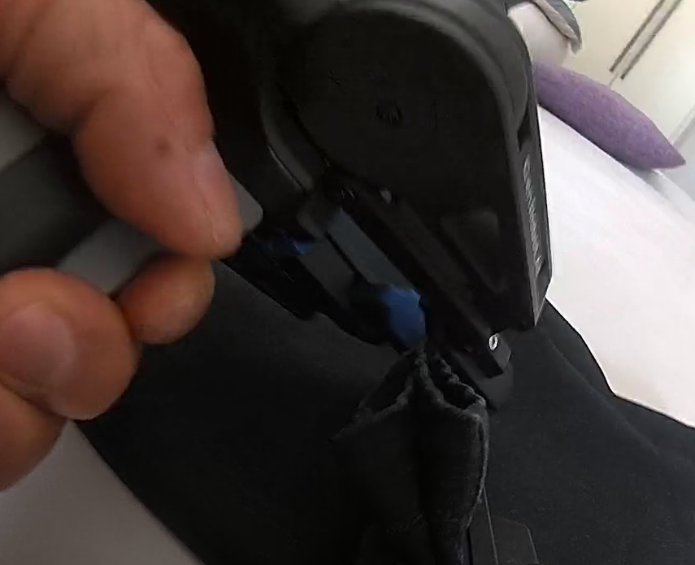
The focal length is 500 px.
sensor-to-folded duvet at pixel (538, 15) distance: 76.8 centimeters
the surface at (592, 329) depth: 27.1 centimeters
less depth (the surface at (503, 278) vs the surface at (96, 455)): the surface at (503, 278)
the surface at (331, 180) depth (from camera): 10.0 centimeters
the surface at (189, 455) z distance from camera: 12.8 centimeters
the surface at (62, 506) distance from viewpoint: 10.3 centimeters
